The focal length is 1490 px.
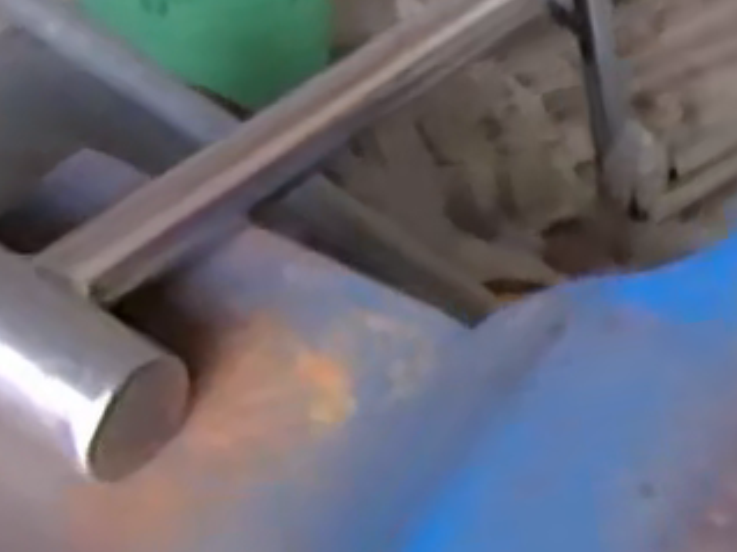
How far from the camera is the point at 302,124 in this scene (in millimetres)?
471

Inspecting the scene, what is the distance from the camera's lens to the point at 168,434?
0.397 m

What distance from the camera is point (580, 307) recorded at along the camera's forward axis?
14.08 inches

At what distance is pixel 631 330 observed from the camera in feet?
1.136

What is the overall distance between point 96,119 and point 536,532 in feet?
1.735

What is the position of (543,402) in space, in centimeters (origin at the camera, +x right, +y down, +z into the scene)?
(3.9, 2.8, 33.4)

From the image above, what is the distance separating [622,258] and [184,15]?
1.633 ft

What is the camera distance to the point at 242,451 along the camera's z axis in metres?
0.406

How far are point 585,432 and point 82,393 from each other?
12.6 centimetres

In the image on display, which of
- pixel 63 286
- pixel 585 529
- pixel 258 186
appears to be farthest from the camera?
pixel 258 186

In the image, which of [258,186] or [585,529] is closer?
[585,529]

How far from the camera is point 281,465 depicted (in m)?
0.402

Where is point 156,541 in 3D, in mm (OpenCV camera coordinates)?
(-54, 68, 385)

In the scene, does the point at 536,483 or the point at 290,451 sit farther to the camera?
the point at 290,451

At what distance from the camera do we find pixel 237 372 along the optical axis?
42.2 centimetres

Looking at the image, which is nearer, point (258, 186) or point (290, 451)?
point (290, 451)

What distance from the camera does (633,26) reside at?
1.708 m

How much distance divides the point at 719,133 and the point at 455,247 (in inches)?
36.21

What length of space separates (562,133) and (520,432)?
1.245 metres

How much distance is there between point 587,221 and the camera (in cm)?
149.1

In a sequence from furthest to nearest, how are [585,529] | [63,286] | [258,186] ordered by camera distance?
[258,186]
[63,286]
[585,529]

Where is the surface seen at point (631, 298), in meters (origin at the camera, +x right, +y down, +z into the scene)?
(0.064, 0.005, 0.358)
